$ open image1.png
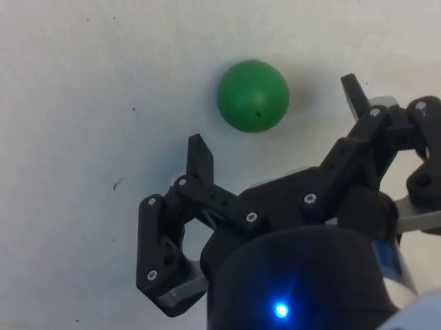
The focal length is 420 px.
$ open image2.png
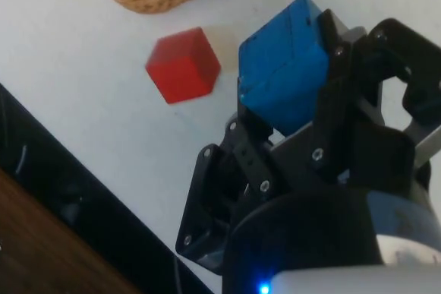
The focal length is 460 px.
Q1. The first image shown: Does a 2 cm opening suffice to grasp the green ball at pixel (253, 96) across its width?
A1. no

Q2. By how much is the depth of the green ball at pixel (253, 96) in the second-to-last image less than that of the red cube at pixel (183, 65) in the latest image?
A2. 18.0 cm

